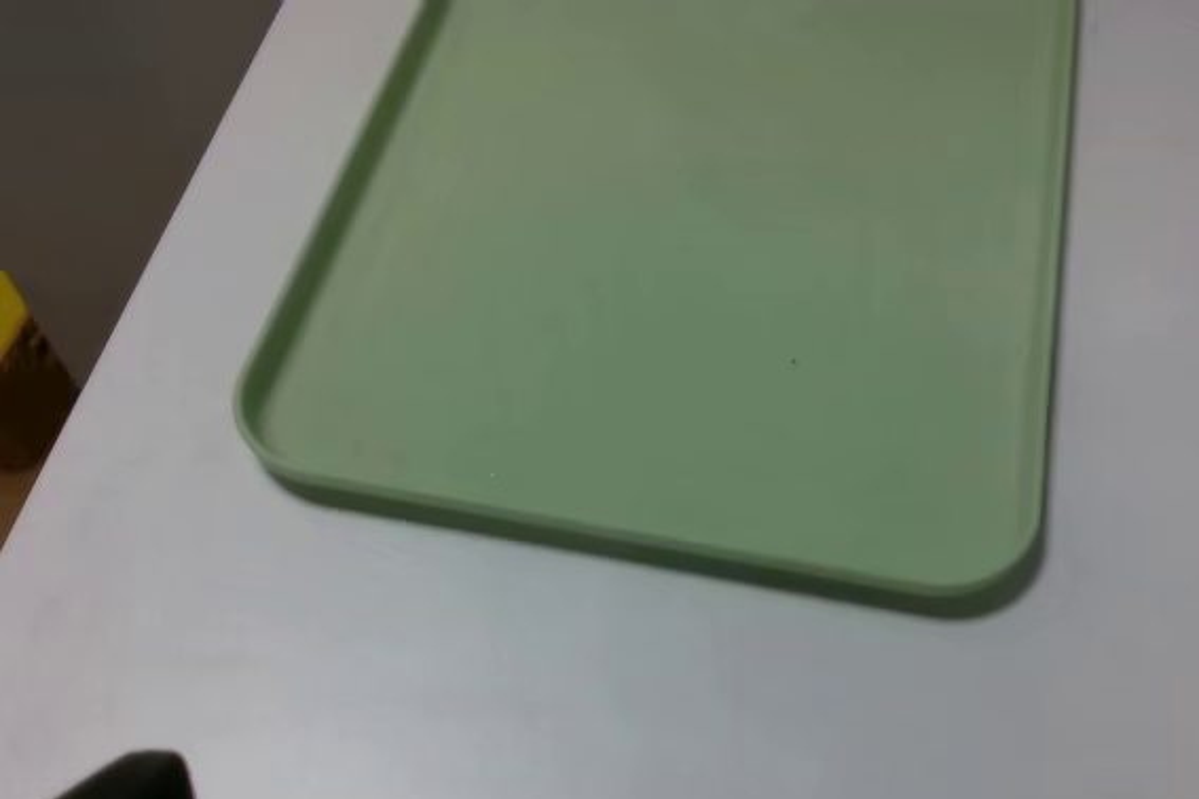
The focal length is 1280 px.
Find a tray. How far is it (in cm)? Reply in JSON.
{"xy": [698, 537], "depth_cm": 38.7}
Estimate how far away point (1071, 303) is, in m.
0.44
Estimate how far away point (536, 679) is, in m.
0.36
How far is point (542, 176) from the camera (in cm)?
47.2
